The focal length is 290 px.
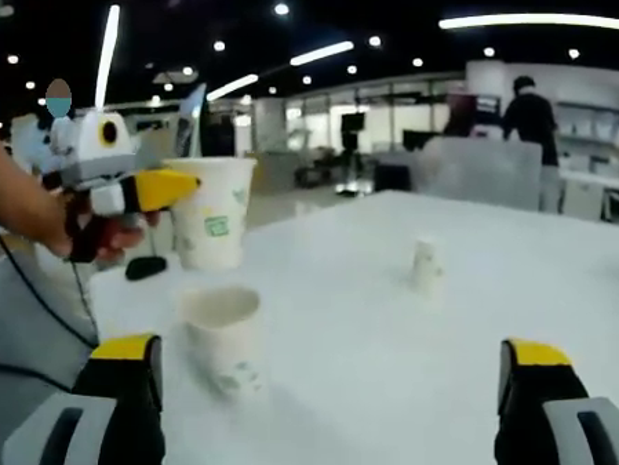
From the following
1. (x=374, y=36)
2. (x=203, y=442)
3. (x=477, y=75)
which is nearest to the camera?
(x=203, y=442)

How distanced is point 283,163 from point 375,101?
2.38 meters

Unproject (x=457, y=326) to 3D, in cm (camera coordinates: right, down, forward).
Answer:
(19.3, 12.8, 33.9)

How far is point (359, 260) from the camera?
0.58m

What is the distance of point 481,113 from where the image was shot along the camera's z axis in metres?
2.47

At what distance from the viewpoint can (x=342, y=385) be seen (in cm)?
27.1

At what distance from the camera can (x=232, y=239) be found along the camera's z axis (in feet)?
0.70

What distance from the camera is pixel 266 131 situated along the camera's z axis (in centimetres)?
591.9

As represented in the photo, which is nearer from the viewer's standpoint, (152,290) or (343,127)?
(152,290)

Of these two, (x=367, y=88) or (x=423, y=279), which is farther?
(x=367, y=88)

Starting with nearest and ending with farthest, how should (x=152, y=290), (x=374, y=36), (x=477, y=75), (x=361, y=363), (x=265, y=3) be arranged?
(x=361, y=363)
(x=152, y=290)
(x=265, y=3)
(x=374, y=36)
(x=477, y=75)

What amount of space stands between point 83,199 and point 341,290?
38.5cm

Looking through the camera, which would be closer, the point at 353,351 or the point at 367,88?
the point at 353,351

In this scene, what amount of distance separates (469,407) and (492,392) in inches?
1.33

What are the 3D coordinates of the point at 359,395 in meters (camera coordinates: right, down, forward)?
(0.047, 0.162, 0.256)

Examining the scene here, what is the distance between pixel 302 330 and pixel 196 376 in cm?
15.0

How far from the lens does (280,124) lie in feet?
19.38

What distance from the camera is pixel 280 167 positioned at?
567.2cm

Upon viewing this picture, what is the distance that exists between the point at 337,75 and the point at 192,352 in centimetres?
629.1

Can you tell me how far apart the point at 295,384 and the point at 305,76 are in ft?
20.95

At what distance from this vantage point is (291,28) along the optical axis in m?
3.56

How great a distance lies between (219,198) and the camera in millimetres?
196

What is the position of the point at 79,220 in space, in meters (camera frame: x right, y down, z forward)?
(-0.223, -0.007, 0.218)
